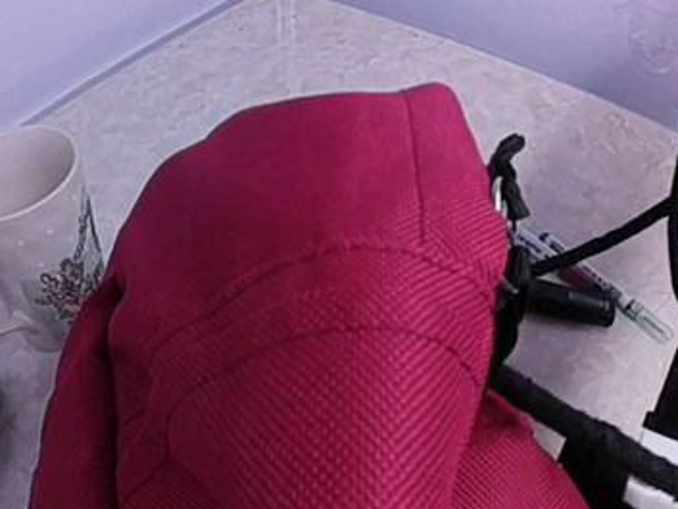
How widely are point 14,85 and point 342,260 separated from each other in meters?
0.673

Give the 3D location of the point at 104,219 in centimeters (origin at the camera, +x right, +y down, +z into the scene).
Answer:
(-19.8, -3.1, 55.1)

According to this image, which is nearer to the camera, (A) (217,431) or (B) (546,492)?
(A) (217,431)

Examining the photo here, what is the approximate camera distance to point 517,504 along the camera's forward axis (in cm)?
12.6

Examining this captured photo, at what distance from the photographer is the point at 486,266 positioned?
3.78 inches

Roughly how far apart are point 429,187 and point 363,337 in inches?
1.16

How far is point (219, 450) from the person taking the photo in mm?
84

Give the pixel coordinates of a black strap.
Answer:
(567, 427)

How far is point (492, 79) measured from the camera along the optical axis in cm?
71.3

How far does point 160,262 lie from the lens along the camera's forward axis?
11.7cm

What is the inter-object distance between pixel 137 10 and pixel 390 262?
0.758 meters

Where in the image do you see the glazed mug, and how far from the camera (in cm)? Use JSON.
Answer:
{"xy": [14, 225], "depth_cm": 35.9}

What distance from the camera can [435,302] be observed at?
8.7 cm

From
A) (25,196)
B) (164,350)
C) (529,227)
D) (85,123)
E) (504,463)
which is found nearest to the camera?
(164,350)

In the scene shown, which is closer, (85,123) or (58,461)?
(58,461)

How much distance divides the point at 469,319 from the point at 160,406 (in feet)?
0.165

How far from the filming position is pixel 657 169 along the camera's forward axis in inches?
24.15

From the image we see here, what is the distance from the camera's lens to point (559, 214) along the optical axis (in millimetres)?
563

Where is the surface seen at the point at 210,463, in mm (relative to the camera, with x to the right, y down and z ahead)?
(-17, 28, 86)
